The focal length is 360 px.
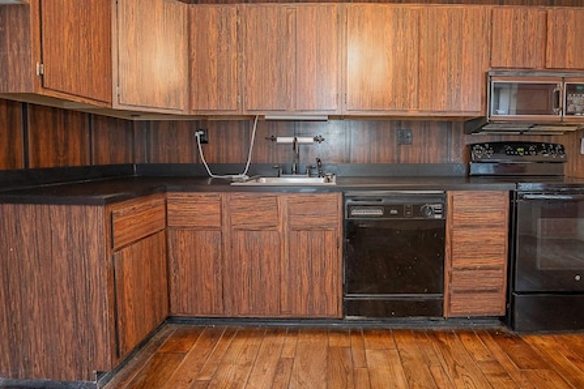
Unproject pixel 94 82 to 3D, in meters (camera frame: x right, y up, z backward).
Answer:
(-1.10, 0.64, -2.13)

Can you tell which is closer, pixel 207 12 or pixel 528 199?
pixel 528 199

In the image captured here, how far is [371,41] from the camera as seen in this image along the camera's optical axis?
8.04 feet

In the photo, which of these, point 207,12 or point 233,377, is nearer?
point 233,377

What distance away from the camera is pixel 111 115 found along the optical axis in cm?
283

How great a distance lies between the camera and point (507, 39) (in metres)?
2.35

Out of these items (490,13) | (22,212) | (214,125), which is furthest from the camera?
(214,125)

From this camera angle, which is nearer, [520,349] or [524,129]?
[520,349]

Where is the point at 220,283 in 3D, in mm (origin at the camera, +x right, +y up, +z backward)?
(-450, -576, -2469)

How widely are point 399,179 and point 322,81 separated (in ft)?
3.04

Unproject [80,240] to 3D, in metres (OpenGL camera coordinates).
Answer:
(-1.01, -0.22, -1.89)

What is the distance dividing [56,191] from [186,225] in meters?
0.71

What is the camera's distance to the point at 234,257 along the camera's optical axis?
244 centimetres

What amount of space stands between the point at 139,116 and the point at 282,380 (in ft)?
6.99

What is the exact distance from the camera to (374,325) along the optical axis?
241 cm

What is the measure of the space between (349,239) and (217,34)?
1724 millimetres

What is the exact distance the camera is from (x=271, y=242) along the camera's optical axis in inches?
94.4

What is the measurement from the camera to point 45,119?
91.1 inches

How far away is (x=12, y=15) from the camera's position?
172 centimetres

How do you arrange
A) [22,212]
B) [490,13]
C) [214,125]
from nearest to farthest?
[22,212], [490,13], [214,125]

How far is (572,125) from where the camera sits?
8.36 feet

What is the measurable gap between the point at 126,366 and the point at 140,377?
16cm

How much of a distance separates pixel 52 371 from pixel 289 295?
1.25 m
